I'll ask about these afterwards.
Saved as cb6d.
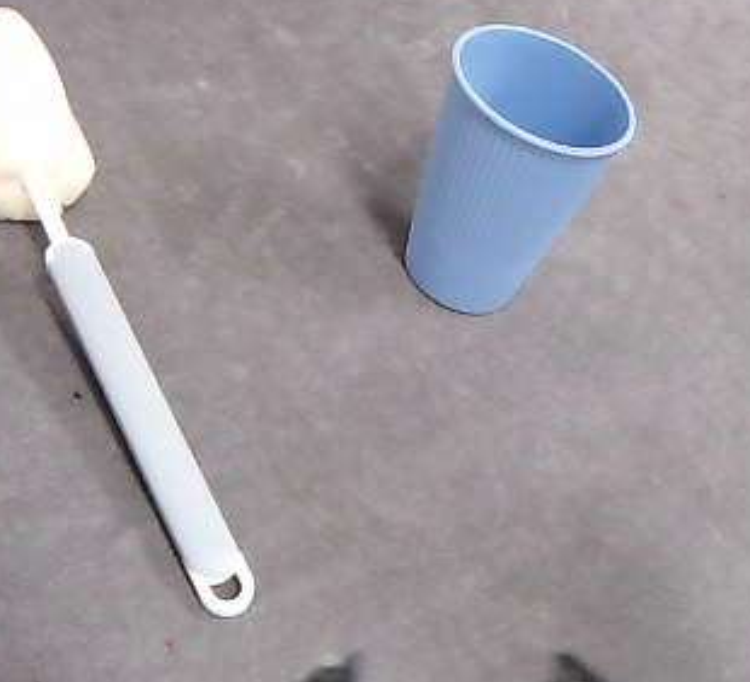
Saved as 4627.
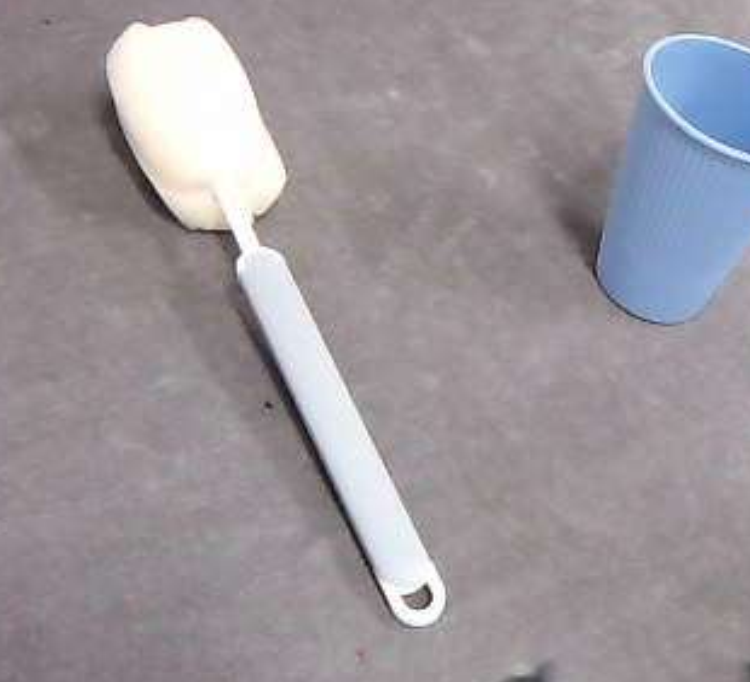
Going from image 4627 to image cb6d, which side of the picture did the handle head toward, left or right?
left
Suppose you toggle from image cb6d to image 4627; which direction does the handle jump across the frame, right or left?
right
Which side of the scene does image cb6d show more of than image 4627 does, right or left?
right
